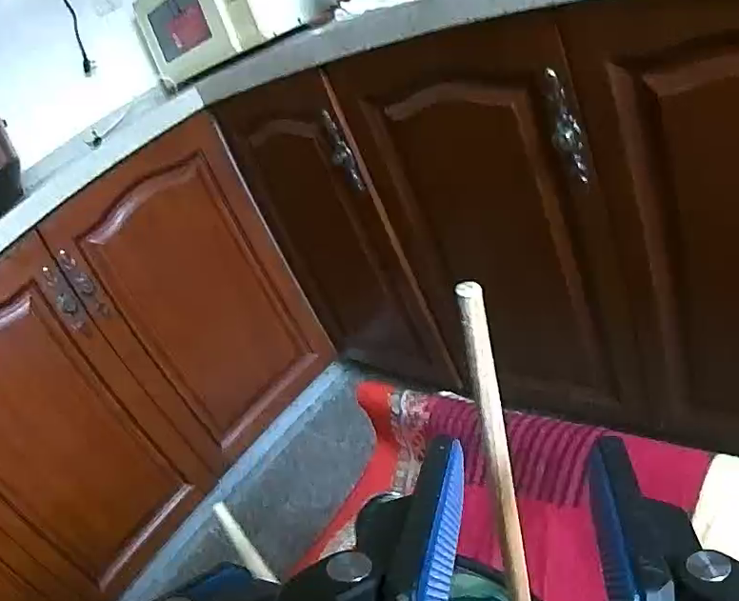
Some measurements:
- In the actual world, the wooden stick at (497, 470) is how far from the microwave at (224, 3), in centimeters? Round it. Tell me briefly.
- It's about 133 centimetres.
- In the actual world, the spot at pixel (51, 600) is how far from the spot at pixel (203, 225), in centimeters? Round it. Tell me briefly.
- It's about 87 centimetres.
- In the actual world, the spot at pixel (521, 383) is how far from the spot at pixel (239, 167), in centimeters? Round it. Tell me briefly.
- It's about 72 centimetres.
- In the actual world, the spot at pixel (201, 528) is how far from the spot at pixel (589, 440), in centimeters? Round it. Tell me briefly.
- It's about 115 centimetres.
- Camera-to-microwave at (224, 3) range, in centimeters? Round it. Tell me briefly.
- Maybe 120 centimetres.
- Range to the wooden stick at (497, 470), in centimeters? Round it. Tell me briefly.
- Depth: 14 centimetres.
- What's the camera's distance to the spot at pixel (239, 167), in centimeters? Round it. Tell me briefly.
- The depth is 121 centimetres.
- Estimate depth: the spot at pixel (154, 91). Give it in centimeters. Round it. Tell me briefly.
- Approximately 157 centimetres.
